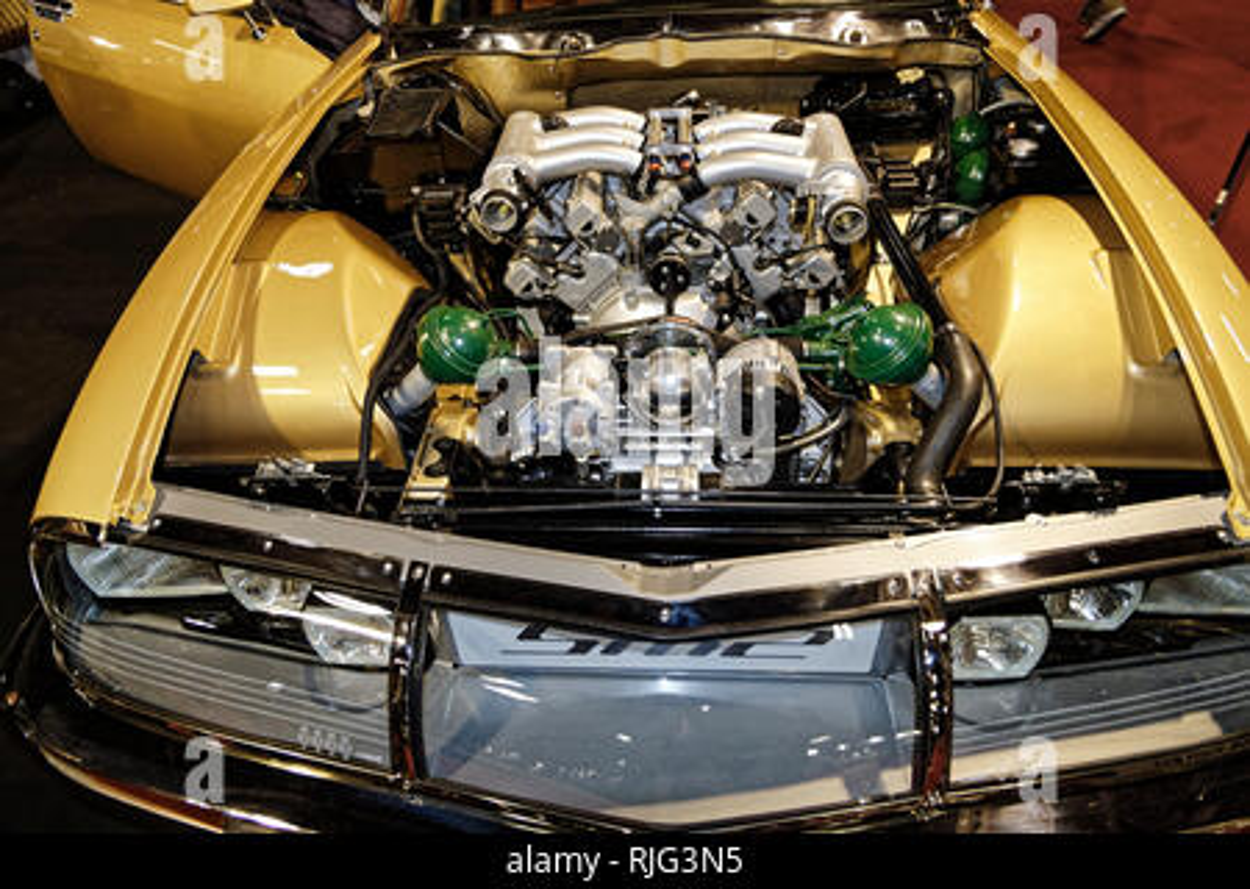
### What distance separates the black rubber hose at (943, 356) from the camera?
[A] 1.81 m
[B] 3.55 m
[C] 1.29 m
[D] 2.54 m
A

### What distance is the headlight lens at (229, 648) from the camera at?
[A] 3.06 m
[B] 1.74 m
[C] 0.99 m
[D] 0.56 m
B

### What is the depth value of the engine bay?
[A] 2.01 m
[B] 0.99 m
A

### Say the depth of the chrome trim strip at (706, 579).
[A] 1.53 m
[B] 0.75 m
[C] 0.37 m
A

### Which is closer to the camera if you compare the car engine and the spot at pixel (976, 112)?
[A] the spot at pixel (976, 112)
[B] the car engine
B

### Guess how far the green hydraulic sphere at (890, 345) is from the lens.
[A] 1.72 m
[B] 0.86 m
A

### Find the distance between the spot at pixel (865, 659) and the camera.
[A] 1.69 m
[B] 7.71 m
[C] 4.65 m
[D] 2.81 m
A

